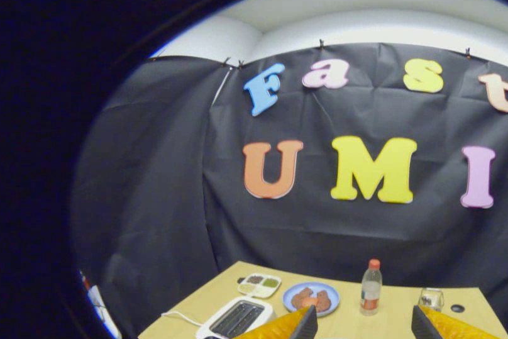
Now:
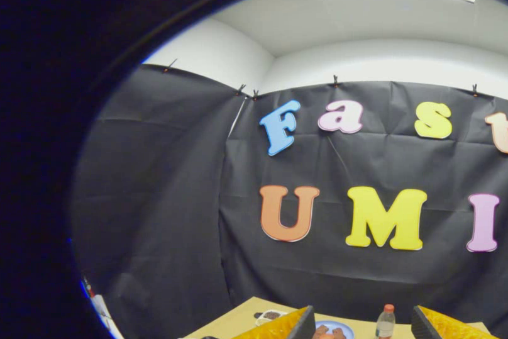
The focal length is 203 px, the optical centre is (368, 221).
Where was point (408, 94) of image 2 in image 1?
[397, 52]
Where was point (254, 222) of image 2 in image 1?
[237, 181]
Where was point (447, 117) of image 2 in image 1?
[438, 73]
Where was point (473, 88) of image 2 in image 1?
[466, 51]
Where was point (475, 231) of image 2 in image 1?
[470, 184]
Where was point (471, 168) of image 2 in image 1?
[465, 122]
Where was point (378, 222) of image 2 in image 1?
[365, 173]
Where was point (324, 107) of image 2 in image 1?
[308, 67]
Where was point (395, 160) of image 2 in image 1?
[383, 111]
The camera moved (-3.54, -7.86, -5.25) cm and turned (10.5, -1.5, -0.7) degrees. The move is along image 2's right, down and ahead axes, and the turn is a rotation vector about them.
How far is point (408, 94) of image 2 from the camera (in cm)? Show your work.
Same point in image 1: (397, 52)
Lens distortion: too large to triangulate
Estimated depth: about 88.1 cm
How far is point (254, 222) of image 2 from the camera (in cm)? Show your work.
Same point in image 1: (237, 181)
Lens distortion: too large to triangulate
Estimated depth: about 96.5 cm
